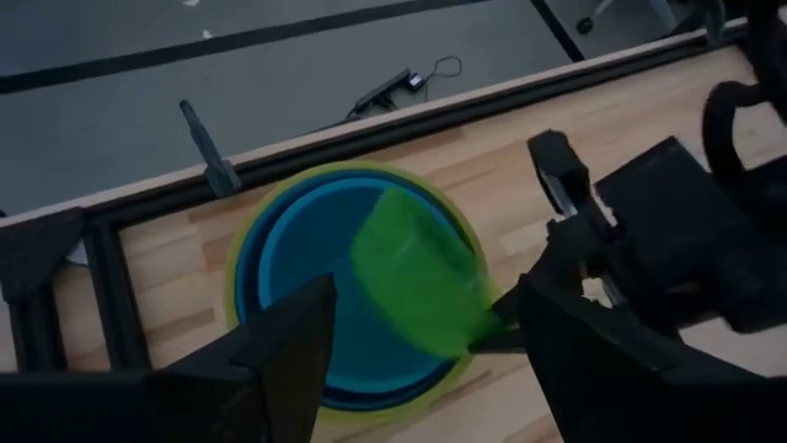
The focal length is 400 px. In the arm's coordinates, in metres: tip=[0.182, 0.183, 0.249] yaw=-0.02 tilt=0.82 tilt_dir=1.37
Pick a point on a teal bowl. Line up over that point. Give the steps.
Teal bowl: pixel (367, 329)
Where the gripper would land: (363, 368)
Gap right in the image ≈ 0.000 m
Gap up in the image ≈ 0.025 m
Image right, in the arm's axes = (cos(yaw), sin(yaw)) = (cos(-0.02), sin(-0.02)) = (1.000, -0.020)
Image up, in the arm's axes = (-sin(yaw), cos(yaw)) = (0.020, 1.000)
Move = gap right × image right + gap up × image up = 0.000 × (1.000, -0.020) + 0.025 × (0.020, 1.000) = (0.001, 0.025) m
New position = tip + move = (0.182, 0.183) + (0.001, 0.025) = (0.183, 0.208) m
Distance to move = √(0.001² + 0.025²) = 0.025 m
Lined up already (within 0.02 m)? 0.025 ≥ 0.02, so no
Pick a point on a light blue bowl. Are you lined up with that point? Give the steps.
Light blue bowl: pixel (314, 246)
Where the gripper would land: (363, 368)
Gap right in the image ≈ -0.041 m
Gap up in the image ≈ 0.082 m
Image right, in the arm's axes = (cos(yaw), sin(yaw)) = (cos(-0.02), sin(-0.02)) = (1.000, -0.020)
Image up, in the arm's axes = (-sin(yaw), cos(yaw)) = (0.020, 1.000)
Move = gap right × image right + gap up × image up = -0.041 × (1.000, -0.020) + 0.082 × (0.020, 1.000) = (-0.039, 0.083) m
New position = tip + move = (0.182, 0.183) + (-0.039, 0.083) = (0.143, 0.266) m
Distance to move = √((-0.039)² + 0.083²) = 0.092 m
Lined up (within 0.02 m)? 0.092 ≥ 0.02, so no
